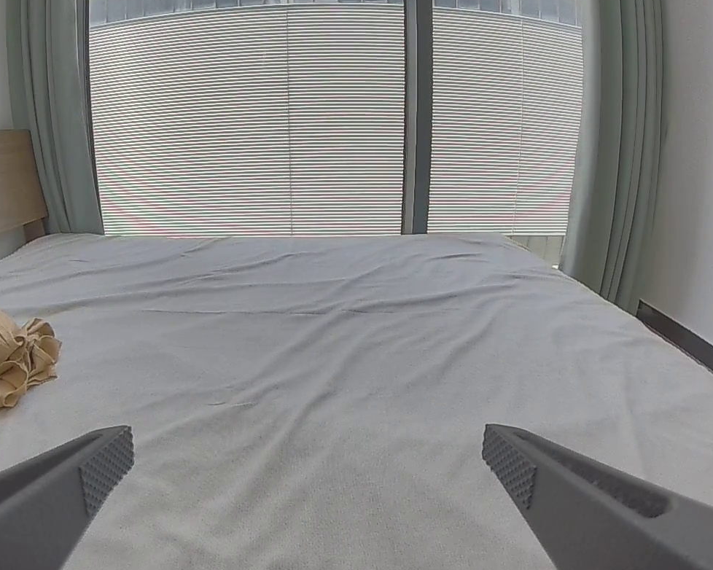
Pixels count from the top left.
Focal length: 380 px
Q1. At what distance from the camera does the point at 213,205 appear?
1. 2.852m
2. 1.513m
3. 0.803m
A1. 2

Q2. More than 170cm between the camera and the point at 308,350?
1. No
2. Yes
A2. 1

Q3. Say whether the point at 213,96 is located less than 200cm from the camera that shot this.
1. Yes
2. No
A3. 1

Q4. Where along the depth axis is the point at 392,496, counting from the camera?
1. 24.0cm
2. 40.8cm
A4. 2

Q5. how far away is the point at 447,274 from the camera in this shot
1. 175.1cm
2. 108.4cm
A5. 2

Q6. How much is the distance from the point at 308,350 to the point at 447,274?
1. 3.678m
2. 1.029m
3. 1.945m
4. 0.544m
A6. 4

